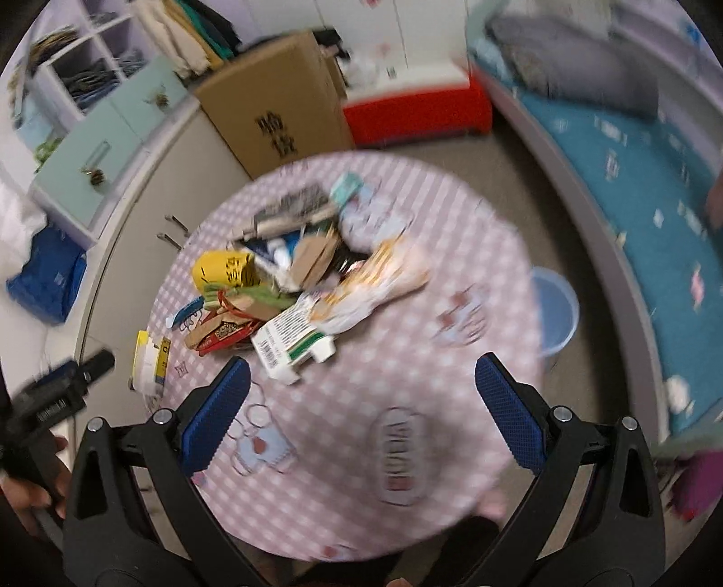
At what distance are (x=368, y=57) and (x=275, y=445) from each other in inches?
64.94

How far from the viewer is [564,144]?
2.236 ft

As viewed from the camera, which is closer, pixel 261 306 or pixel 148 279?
pixel 261 306

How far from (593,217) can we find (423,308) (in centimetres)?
74.7

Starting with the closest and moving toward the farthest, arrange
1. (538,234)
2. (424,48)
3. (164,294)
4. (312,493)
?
(312,493)
(164,294)
(538,234)
(424,48)

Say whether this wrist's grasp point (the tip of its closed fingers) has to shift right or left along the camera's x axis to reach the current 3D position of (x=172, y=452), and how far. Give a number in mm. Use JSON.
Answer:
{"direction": "left", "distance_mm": 52}

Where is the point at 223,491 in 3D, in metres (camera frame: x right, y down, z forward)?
(-0.165, 0.250, 0.223)

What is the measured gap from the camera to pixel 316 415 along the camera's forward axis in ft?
0.816

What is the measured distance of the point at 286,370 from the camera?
244mm

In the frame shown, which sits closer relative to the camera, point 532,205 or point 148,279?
point 148,279

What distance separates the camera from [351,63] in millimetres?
1073

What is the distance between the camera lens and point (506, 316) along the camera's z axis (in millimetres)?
243

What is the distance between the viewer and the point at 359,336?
0.906ft

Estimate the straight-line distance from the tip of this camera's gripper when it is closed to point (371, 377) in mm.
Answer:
137

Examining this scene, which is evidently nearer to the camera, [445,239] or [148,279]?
[445,239]

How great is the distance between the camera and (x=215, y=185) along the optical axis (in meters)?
0.906

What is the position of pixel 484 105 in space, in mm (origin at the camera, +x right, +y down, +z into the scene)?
(621, -893, 1144)

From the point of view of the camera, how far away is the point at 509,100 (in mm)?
952

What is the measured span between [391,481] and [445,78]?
1500 millimetres

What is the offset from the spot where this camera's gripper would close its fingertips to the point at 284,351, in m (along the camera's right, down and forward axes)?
(-0.075, 0.032, 0.117)

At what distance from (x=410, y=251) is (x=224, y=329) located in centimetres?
21.3

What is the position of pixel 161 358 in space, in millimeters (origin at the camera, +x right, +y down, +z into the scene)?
(-301, 119, 322)

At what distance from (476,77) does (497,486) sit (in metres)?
1.605

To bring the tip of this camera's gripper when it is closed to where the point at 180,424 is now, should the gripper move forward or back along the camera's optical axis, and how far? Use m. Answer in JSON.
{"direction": "back", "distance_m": 0.066}

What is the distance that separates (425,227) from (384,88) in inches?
46.88

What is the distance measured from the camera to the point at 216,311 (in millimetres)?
280

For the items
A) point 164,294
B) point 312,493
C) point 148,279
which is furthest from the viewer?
point 148,279
